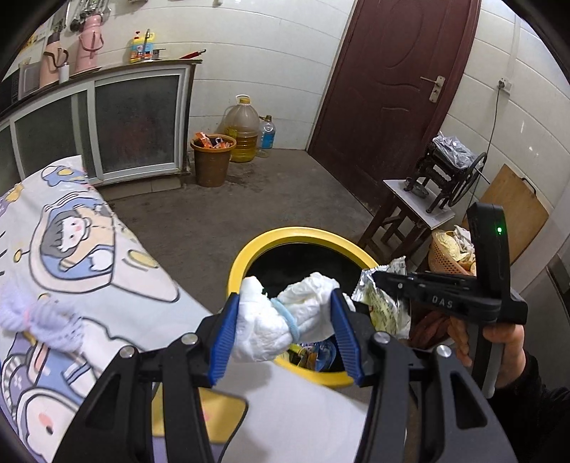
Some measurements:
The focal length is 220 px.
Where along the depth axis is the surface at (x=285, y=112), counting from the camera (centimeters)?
162.0 centimeters
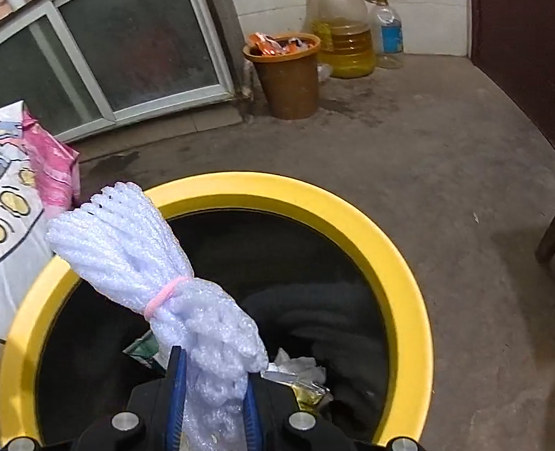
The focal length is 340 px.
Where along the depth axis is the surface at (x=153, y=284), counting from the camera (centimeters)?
13.3 centimeters
